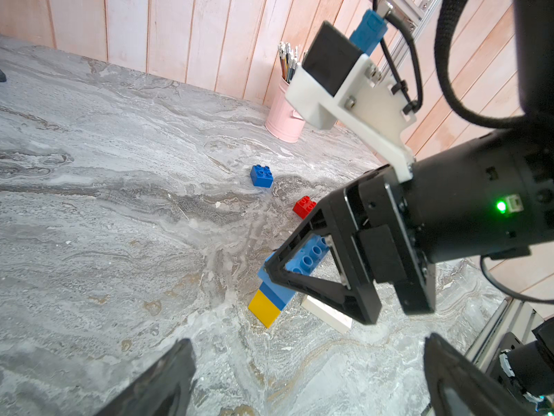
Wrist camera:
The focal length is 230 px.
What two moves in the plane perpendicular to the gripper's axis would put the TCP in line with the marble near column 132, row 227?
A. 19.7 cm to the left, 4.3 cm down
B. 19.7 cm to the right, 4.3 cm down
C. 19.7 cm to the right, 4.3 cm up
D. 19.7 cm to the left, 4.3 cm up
A
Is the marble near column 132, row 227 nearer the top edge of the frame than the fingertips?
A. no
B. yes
B
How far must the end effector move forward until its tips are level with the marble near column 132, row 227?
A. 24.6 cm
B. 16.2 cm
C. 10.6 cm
B
